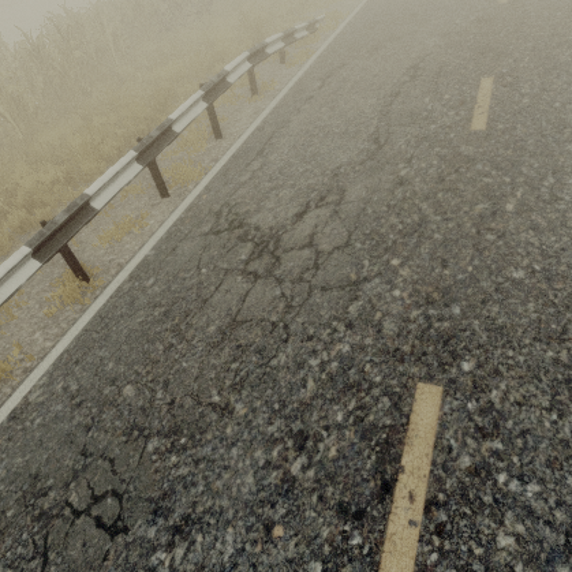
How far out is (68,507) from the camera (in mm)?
2999

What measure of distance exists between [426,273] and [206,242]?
259cm

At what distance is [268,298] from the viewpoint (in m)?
4.26

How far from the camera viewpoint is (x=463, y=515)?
8.22ft

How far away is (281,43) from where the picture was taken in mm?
10087

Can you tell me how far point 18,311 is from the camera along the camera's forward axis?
534 cm

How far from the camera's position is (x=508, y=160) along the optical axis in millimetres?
5243

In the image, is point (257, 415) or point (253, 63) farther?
point (253, 63)

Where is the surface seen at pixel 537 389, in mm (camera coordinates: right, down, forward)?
(1708, 720, 3032)

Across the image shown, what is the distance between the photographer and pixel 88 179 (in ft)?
25.5

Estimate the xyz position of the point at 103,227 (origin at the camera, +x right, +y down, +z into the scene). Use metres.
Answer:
(-2.78, -0.87, 6.56)

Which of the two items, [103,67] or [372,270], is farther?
[103,67]

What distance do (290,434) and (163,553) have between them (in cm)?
112

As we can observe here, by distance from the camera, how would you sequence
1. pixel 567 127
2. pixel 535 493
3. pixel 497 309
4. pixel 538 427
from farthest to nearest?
pixel 567 127 → pixel 497 309 → pixel 538 427 → pixel 535 493

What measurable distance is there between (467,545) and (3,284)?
449 centimetres

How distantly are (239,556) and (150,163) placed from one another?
549 cm

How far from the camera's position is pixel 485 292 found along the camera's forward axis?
12.4ft

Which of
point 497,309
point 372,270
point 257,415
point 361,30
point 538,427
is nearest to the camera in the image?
point 538,427

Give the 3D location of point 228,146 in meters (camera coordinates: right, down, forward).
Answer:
(-1.02, -2.39, 7.74)

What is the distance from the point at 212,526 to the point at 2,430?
2338mm

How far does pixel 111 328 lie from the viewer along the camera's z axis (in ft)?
14.7

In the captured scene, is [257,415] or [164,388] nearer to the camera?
[257,415]

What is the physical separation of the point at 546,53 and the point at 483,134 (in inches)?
110
